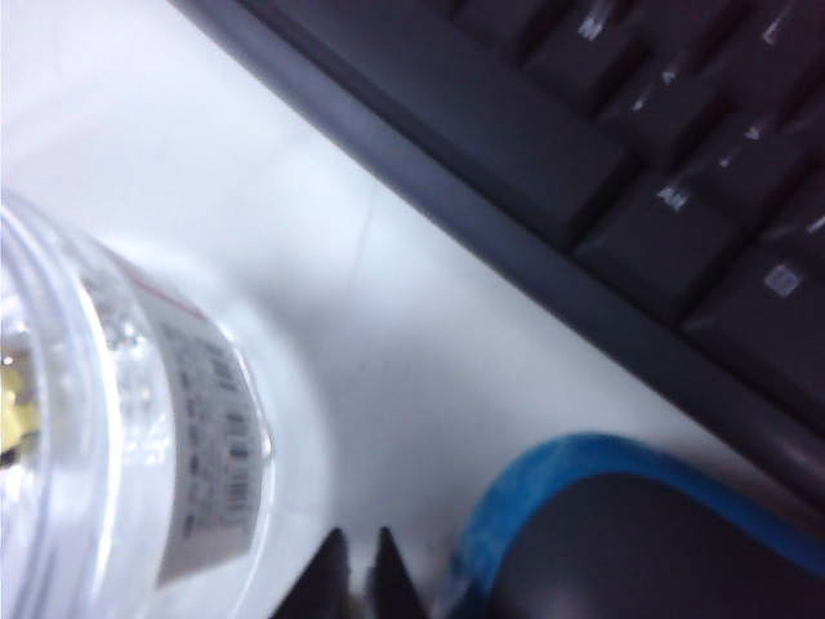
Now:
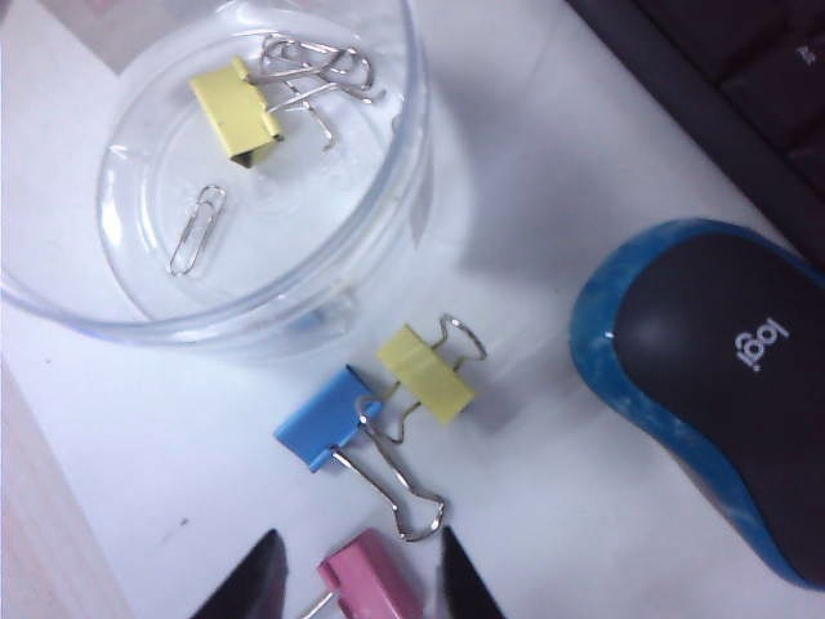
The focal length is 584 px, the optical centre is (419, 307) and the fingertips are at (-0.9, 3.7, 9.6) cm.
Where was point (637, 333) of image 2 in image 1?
out of view
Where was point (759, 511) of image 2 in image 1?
out of view
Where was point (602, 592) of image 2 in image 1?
out of view
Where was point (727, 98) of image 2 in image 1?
[583, 265]
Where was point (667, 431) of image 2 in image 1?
out of view
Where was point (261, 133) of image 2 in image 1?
out of view
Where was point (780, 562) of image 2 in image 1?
out of view
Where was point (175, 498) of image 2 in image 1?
out of view
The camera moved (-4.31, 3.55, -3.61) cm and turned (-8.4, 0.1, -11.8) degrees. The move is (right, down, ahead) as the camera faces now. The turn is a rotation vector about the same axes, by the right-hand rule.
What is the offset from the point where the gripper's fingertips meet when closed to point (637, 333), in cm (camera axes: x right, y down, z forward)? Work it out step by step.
Match in image 1: out of view, so can't triangulate
Estimated depth ≈ 13.0 cm
Right of the camera = (x - centre x) × depth / focal length = (637 - 419) × 13.0 / 584 = 4.9 cm
Down from the camera = (y - centre y) × depth / focal length = (333 - 307) × 13.0 / 584 = 0.6 cm
From the fingertips = (right, down, depth) - fingertips = (4.9, 0.6, 13.0) - (-0.9, 3.7, 9.6) = (5.8, -3.1, 3.4) cm
Would closing now pinch that exact spot? no
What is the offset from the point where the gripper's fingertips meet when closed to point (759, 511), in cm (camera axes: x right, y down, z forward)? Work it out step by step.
Match in image 1: out of view, so can't triangulate
Estimated depth ≈ 12.6 cm
Right of the camera = (x - centre x) × depth / focal length = (759 - 419) × 12.6 / 584 = 7.3 cm
Down from the camera = (y - centre y) × depth / focal length = (511 - 307) × 12.6 / 584 = 4.4 cm
From the fingertips = (right, down, depth) - fingertips = (7.3, 4.4, 12.6) - (-0.9, 3.7, 9.6) = (8.2, 0.7, 3.0) cm
Would closing now pinch that exact spot? no
